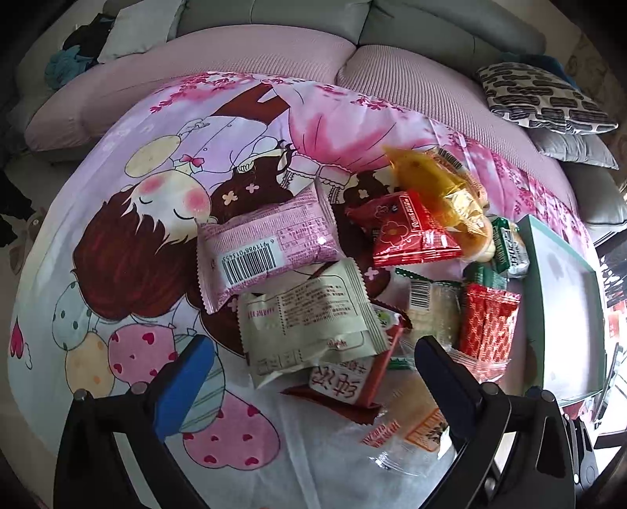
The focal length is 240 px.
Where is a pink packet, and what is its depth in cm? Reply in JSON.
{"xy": [275, 239], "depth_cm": 14.8}
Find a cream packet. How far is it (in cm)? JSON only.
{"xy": [325, 318], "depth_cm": 13.3}
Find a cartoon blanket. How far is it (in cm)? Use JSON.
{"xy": [109, 304], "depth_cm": 14.0}
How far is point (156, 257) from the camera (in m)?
0.163
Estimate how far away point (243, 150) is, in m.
0.209
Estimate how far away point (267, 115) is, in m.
0.235
